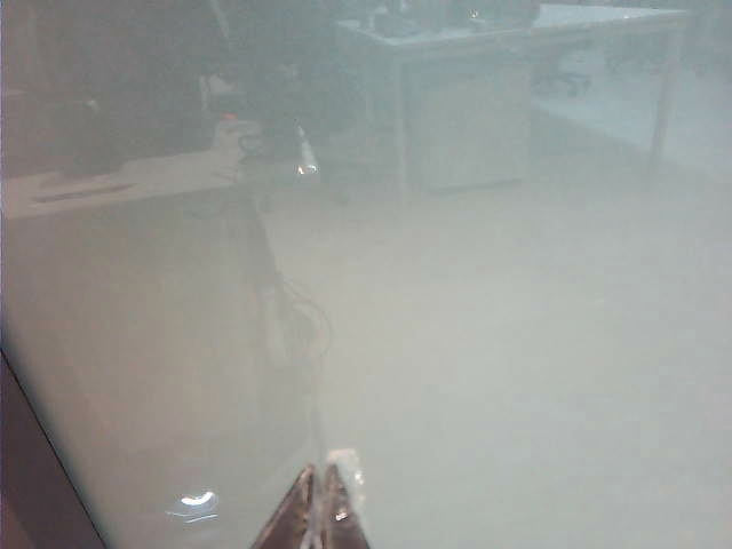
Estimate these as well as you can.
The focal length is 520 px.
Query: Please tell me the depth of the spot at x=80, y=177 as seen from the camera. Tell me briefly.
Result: The scene depth at the spot at x=80, y=177 is 27.2 cm.
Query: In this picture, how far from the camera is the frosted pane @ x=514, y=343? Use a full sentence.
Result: The camera's distance to the frosted pane @ x=514, y=343 comes out to 33.8 cm.
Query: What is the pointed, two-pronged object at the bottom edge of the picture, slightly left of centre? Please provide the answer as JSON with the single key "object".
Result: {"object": "gripper"}
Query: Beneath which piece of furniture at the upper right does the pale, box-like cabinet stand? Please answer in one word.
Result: Desk
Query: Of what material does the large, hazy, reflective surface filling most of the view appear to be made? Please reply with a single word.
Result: Glass
